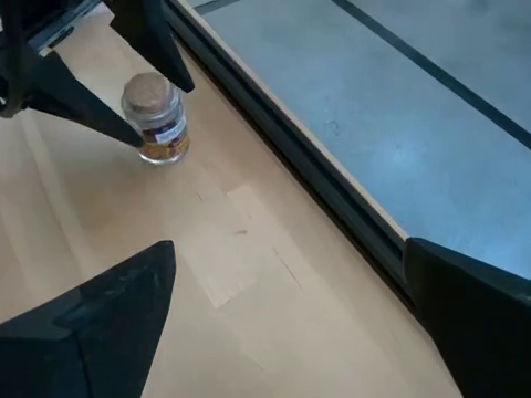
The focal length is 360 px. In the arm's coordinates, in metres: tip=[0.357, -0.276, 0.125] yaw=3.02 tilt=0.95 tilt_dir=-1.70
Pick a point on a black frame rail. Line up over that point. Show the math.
Black frame rail: pixel (308, 181)
Spot straight below the gripper: (264, 345)
Error right in the picture ≈ 0.033 m
Error up in the picture ≈ 0.110 m
Picture right, in the arm's axes = (cos(yaw), sin(yaw)) = (cos(3.02), sin(3.02)) = (-0.993, 0.121)
Picture up, in the arm's axes = (-sin(yaw), cos(yaw)) = (-0.121, -0.993)
Move = error right · picture right + error up · picture up = 0.033 · (-0.993, 0.121) + 0.110 · (-0.121, -0.993) = (-0.046, -0.105) m
New position = tip + move = (0.357, -0.276) + (-0.046, -0.105) = (0.311, -0.381) m
Length of the move = √((-0.046)² + (-0.105)²) = 0.115 m
Already lined up (within 0.02 m)? 0.115 ≥ 0.02, so no
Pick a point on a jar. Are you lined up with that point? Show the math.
Jar: pixel (156, 117)
Spot straight below the gripper: (264, 345)
Error right in the picture ≈ -0.071 m
Error up in the picture ≈ 0.129 m
Picture right, in the arm's axes = (cos(yaw), sin(yaw)) = (cos(3.02), sin(3.02)) = (-0.993, 0.121)
Picture up, in the arm's axes = (-sin(yaw), cos(yaw)) = (-0.121, -0.993)
Move = error right · picture right + error up · picture up = -0.071 · (-0.993, 0.121) + 0.129 · (-0.121, -0.993) = (0.055, -0.137) m
New position = tip + move = (0.357, -0.276) + (0.055, -0.137) = (0.412, -0.413) m
Length of the move = √(0.055² + (-0.137)²) = 0.148 m
Lined up (within 0.02 m)? 0.148 ≥ 0.02, so no
